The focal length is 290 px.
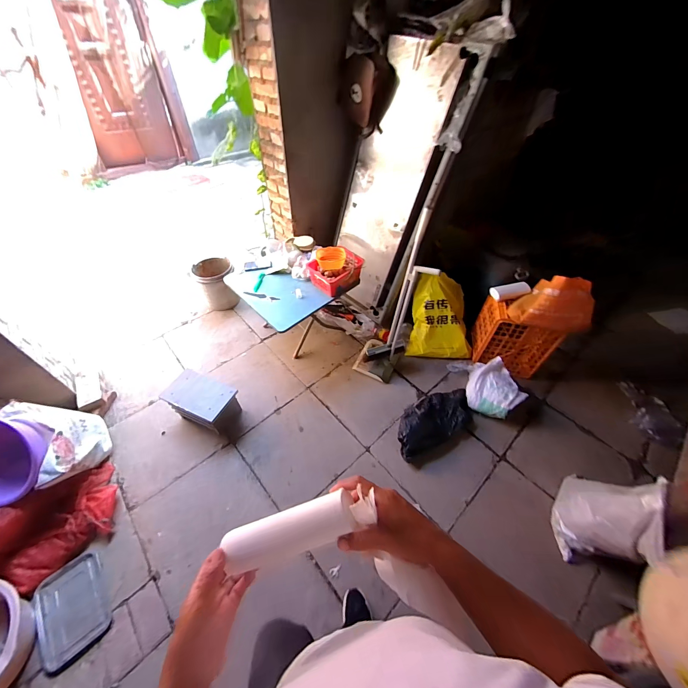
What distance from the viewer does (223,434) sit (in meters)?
1.643

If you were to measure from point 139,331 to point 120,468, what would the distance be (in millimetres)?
1329

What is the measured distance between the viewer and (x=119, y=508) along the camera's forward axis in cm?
137.3

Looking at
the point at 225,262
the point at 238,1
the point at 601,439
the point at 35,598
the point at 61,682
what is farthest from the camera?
the point at 225,262

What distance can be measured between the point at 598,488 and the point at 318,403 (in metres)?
1.354

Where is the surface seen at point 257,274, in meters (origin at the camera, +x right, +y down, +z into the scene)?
(-0.538, -0.433, 1.828)

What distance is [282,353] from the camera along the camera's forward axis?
6.777ft

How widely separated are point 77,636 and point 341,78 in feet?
9.393

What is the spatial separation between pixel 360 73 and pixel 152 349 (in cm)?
215.9

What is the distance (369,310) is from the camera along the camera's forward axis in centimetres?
223.5

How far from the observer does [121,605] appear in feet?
3.784

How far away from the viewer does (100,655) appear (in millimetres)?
1065

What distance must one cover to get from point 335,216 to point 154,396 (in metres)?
1.714

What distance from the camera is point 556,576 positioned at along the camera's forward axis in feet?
4.216

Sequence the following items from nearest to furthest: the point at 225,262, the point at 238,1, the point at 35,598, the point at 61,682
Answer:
the point at 61,682 < the point at 35,598 < the point at 238,1 < the point at 225,262

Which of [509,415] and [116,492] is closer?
[116,492]

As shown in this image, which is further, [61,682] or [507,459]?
[507,459]

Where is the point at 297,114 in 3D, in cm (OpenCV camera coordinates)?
(-26.7, -131.4, 167.6)

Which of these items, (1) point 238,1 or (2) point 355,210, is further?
(2) point 355,210

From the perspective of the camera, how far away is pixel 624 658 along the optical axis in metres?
0.959

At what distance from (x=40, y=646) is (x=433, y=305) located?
2432 mm

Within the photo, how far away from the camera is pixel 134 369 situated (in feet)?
6.490

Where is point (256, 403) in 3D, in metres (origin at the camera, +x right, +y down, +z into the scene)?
(-0.537, 0.366, 1.788)
